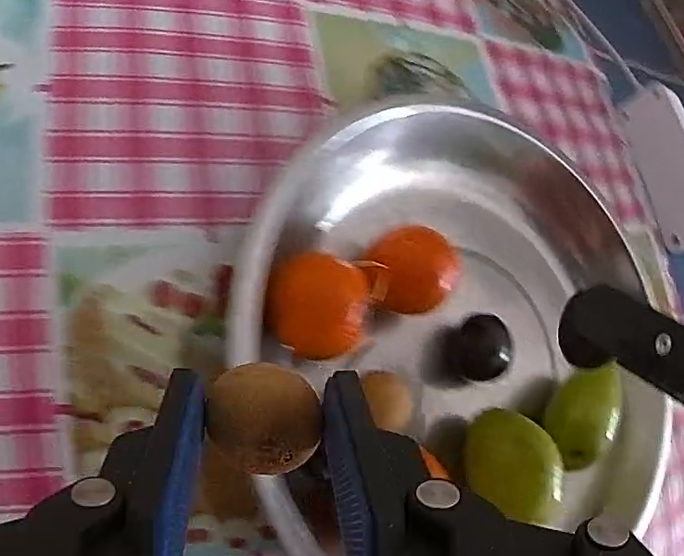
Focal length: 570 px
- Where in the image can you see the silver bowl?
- x=434, y=131
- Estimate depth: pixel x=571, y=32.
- about 391 millimeters
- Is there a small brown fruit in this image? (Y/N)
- Y
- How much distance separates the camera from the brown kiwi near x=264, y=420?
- about 114 millimeters
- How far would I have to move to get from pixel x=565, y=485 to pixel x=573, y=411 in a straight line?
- about 47 millimeters
